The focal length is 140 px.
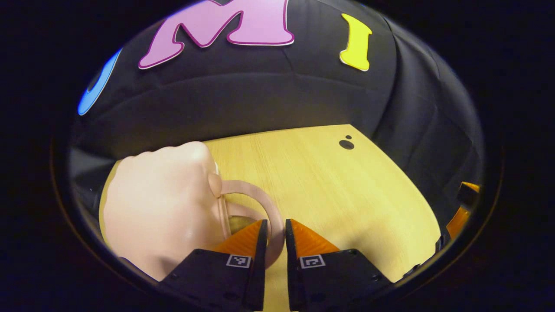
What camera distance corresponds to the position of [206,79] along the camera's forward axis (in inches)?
9.06

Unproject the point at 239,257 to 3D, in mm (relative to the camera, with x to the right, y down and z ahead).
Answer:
(-23, 68, 62)

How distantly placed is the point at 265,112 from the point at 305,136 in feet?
0.578

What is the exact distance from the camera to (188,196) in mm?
125

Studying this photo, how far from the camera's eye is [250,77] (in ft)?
0.863

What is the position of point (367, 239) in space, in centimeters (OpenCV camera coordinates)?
(19.7, 19.8, 20.4)

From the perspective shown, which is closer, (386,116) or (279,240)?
(279,240)

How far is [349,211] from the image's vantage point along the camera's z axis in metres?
0.270

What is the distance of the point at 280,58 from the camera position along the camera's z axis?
0.238m

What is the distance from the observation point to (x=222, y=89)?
0.266 meters

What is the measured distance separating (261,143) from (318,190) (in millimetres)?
227

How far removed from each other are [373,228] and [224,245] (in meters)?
0.317

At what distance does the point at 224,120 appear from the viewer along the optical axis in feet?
1.109

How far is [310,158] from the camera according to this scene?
0.398 m

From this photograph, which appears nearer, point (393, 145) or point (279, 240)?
point (279, 240)

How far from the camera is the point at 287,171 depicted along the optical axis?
370 mm

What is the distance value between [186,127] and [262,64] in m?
0.264

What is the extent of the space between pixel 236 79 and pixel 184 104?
5.54 inches

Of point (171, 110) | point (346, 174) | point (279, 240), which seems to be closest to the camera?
point (279, 240)

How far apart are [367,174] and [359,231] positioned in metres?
0.202

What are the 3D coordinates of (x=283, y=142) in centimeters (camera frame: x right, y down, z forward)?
(2.0, -5.8, 42.9)

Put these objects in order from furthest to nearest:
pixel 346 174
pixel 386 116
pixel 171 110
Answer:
pixel 386 116 > pixel 346 174 > pixel 171 110

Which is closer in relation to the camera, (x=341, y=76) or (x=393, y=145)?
(x=341, y=76)
